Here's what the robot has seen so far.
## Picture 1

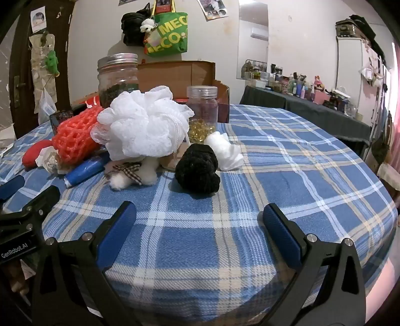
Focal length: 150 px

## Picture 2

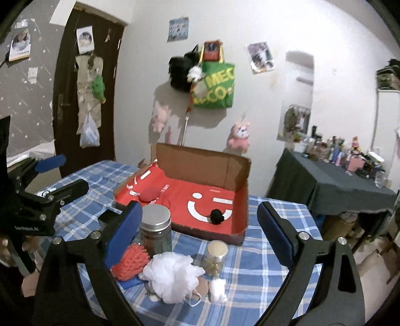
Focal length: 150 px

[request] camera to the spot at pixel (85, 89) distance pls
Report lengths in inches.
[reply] 41.1 in
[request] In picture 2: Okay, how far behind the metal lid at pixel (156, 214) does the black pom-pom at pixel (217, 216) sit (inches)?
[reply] 5.7 in
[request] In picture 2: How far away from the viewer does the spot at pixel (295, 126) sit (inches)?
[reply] 45.5 in
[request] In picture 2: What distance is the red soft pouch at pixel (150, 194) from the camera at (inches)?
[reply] 17.8 in
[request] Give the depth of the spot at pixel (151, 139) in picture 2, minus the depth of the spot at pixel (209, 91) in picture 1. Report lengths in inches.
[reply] 54.1 in
